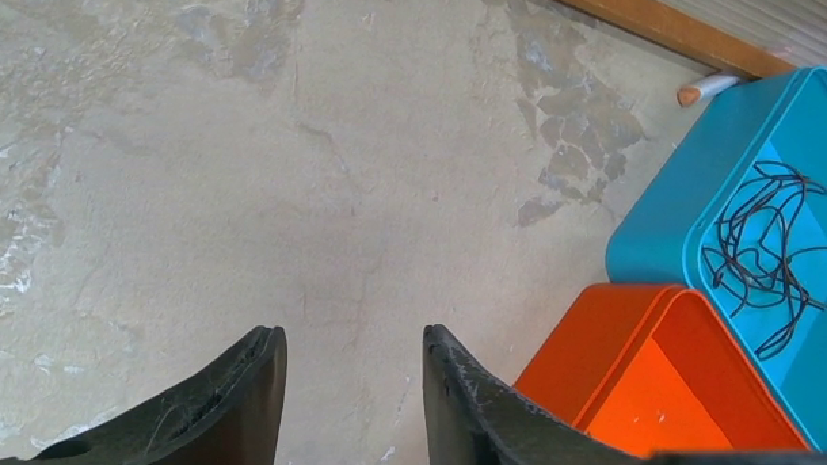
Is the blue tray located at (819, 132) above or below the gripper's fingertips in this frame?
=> above
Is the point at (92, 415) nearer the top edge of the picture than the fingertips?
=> no
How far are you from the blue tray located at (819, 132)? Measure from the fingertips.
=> about 40.2 centimeters
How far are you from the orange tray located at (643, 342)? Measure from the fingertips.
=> about 18.4 centimeters
